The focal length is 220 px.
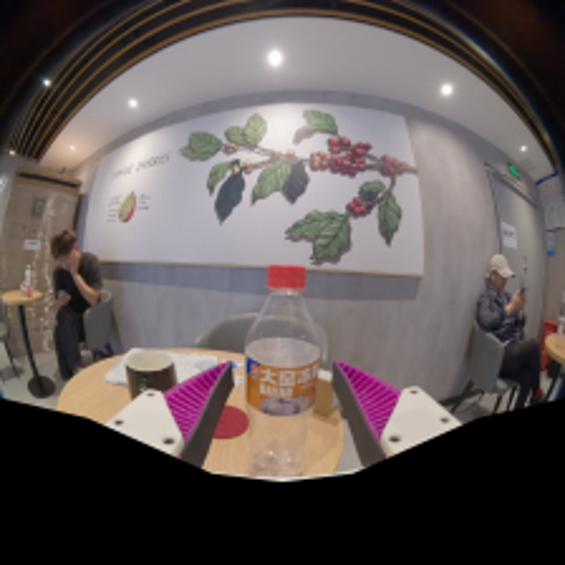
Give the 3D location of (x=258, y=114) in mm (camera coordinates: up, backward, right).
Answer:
(1222, -1263, -178)

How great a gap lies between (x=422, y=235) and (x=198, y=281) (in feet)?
4.900

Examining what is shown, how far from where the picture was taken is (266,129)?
4.131ft

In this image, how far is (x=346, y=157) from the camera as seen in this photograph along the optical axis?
3.943 feet

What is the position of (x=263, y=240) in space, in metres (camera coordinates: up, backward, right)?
(0.244, -1.298, -0.114)

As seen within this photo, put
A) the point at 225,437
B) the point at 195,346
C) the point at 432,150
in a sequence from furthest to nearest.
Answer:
the point at 432,150 > the point at 195,346 > the point at 225,437

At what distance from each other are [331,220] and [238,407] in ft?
3.697

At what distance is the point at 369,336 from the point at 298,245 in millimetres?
703

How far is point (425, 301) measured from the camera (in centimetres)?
120.9

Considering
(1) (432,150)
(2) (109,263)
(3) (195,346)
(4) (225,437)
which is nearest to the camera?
(4) (225,437)

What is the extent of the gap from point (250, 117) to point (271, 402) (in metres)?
1.727

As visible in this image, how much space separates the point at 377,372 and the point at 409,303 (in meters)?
0.489

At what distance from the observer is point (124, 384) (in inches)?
13.16

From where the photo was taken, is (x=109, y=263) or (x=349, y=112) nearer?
(x=349, y=112)

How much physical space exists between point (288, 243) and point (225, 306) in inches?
22.18

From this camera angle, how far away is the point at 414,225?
1174 millimetres

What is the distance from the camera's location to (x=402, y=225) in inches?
46.67

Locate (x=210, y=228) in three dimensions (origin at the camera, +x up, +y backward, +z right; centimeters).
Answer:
(34.5, -134.2, -46.4)

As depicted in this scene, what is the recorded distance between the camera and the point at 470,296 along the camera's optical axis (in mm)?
1158

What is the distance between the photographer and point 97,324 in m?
1.283

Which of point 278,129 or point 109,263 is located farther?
point 109,263

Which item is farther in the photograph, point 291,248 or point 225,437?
point 291,248

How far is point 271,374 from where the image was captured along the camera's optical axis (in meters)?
0.162
